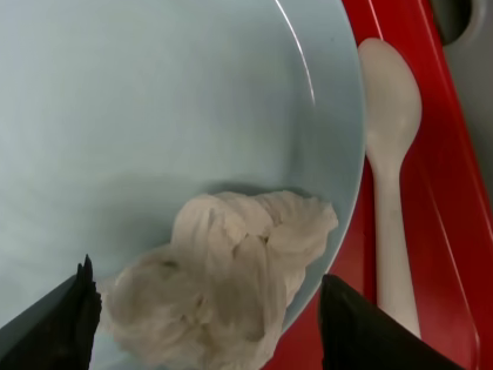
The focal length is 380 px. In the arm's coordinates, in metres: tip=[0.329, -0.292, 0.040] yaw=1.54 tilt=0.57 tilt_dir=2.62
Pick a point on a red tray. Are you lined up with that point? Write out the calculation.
Red tray: pixel (472, 324)
Where the gripper would land: (188, 278)
Offset right in the picture ≈ 0.144 m
Offset up in the picture ≈ -0.039 m
Picture right, in the arm's axes = (cos(yaw), sin(yaw)) = (cos(1.54), sin(1.54)) = (0.031, 1.000)
Picture up, in the arm's axes = (-sin(yaw), cos(yaw)) = (-1.000, 0.031)
Move = offset right × picture right + offset up × picture up = 0.144 × (0.031, 1.000) + (-0.039) × (-1.000, 0.031) = (0.043, 0.143) m
Goal = tip + move = (0.329, -0.292) + (0.043, 0.143) = (0.372, -0.149) m
Distance to move = √(0.043² + 0.143²) = 0.149 m
Lined up (within 0.02 m)? 0.149 ≥ 0.02, so no
